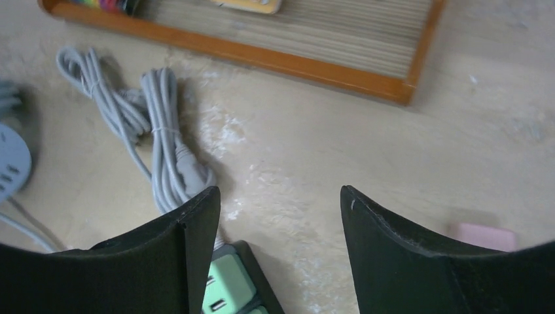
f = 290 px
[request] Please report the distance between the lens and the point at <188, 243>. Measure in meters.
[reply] 0.098
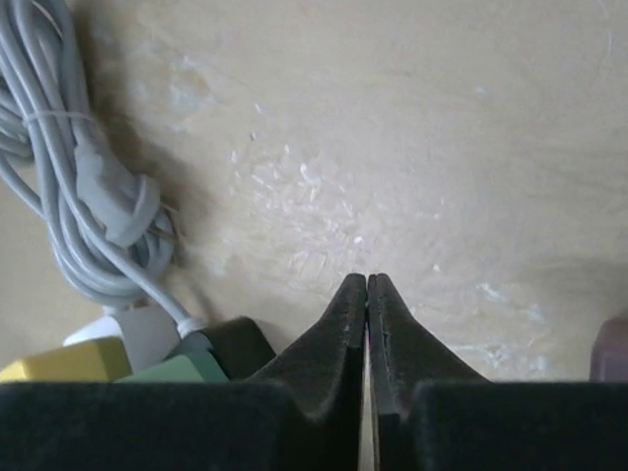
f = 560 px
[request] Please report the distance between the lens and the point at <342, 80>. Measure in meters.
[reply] 0.235
